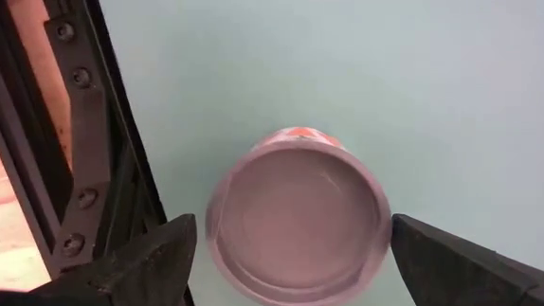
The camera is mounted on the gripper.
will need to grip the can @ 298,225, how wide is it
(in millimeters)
61 millimeters
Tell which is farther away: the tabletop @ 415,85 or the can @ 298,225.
The tabletop
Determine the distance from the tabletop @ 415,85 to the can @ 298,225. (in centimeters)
9.0 centimeters
